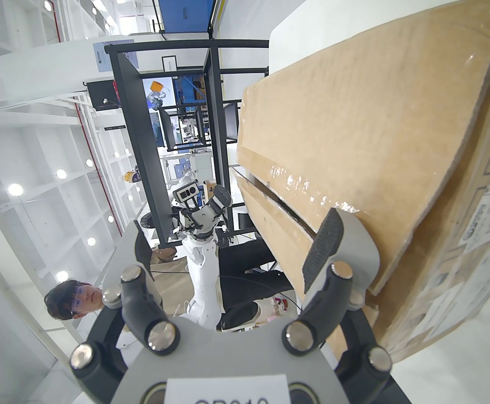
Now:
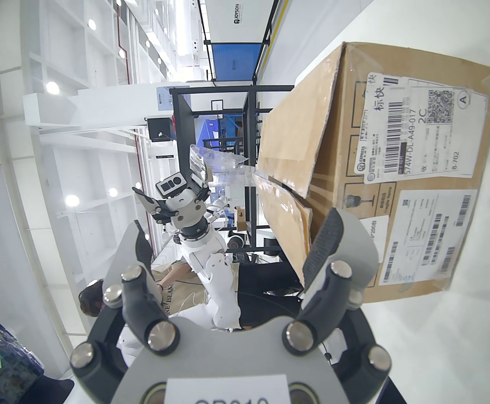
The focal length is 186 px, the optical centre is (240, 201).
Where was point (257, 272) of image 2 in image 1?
[236, 253]
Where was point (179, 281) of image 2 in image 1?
[157, 271]
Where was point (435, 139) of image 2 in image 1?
out of view
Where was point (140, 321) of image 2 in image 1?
on the gripper
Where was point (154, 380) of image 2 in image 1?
on the gripper
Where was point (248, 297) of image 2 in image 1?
[229, 280]
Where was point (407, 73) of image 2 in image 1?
out of view
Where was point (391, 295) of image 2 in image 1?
[425, 344]
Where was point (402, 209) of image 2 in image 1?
[475, 268]
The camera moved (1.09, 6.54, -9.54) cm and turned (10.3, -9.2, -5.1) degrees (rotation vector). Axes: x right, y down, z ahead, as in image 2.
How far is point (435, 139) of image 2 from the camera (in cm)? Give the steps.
Match in image 1: out of view, so can't triangulate
Depth ≈ 14.6 cm
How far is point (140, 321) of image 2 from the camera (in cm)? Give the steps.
Match in image 1: it moves with the camera, so can't triangulate
Depth ≈ 6.2 cm
